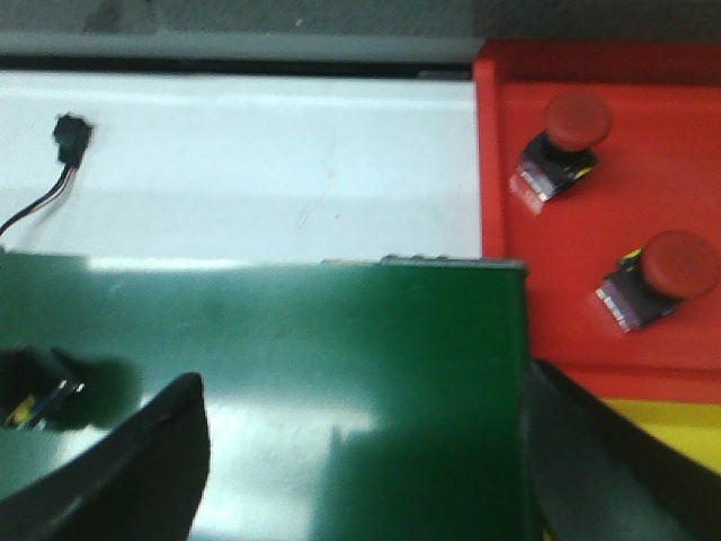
From where this photo was taken, how far away is the spot at pixel column 187, row 216?
a) 80 centimetres
b) 39 centimetres
b
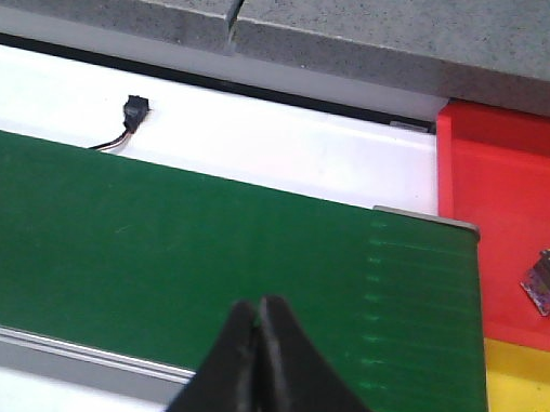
From where this photo was taken, how far away is the spot at pixel column 418, row 170?
a) 77 centimetres
b) 112 centimetres
c) 52 centimetres
c
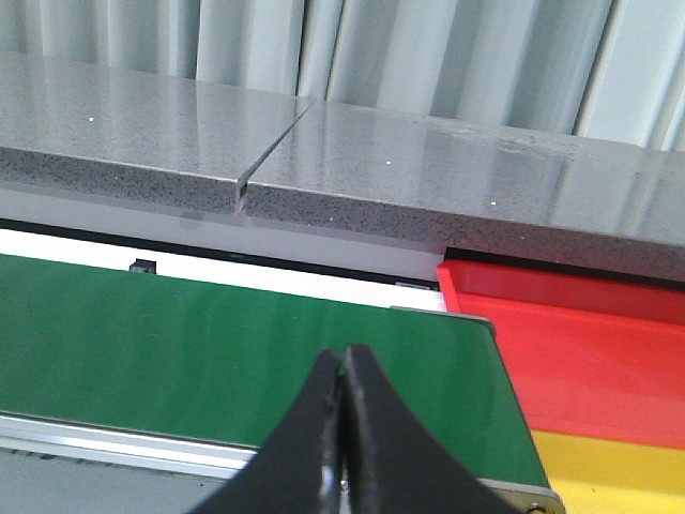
From where this photo was taken, how far away is the spot at pixel column 393, row 498?
a) 6 centimetres
b) 22 centimetres
c) 3 centimetres
d) 12 centimetres
a
